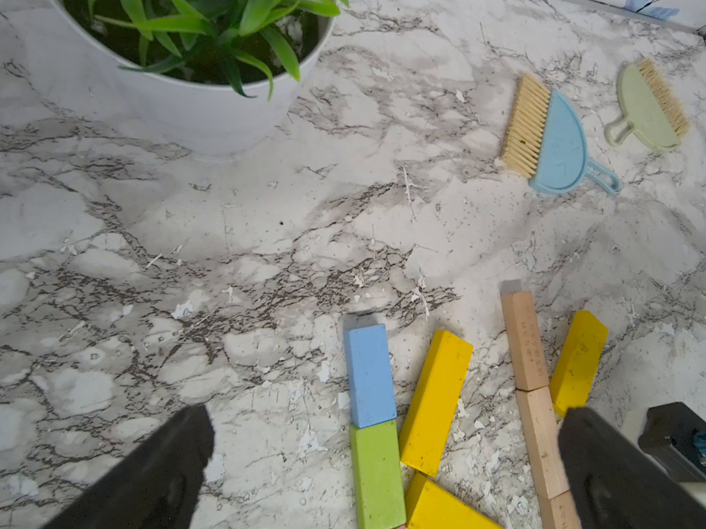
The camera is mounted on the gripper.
Projected onto the approach axis, the distance from the fingertips to the white pot at pixel (204, 117) comes to 12.3 cm.
Depth aside, aligning with the white pot at pixel (204, 117) needs a move of 8.9 cm to the left and 4.5 cm up.
